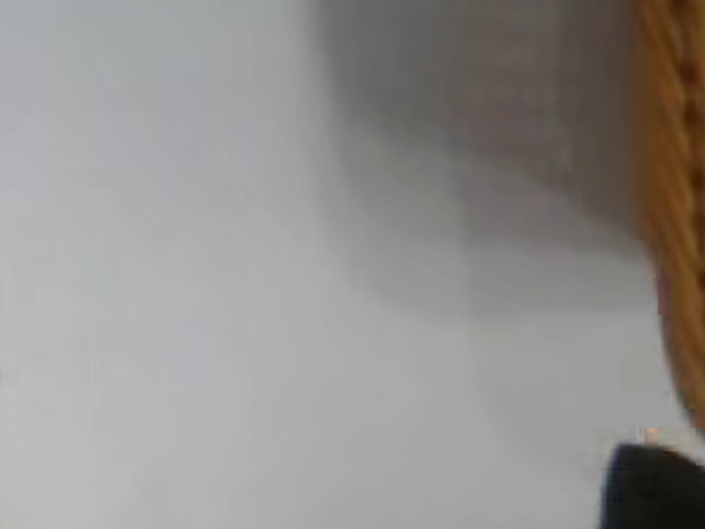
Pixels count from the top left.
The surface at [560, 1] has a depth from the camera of 0.355 meters.
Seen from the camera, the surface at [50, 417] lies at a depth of 0.348 meters.
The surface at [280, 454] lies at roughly 0.362 meters from the camera.
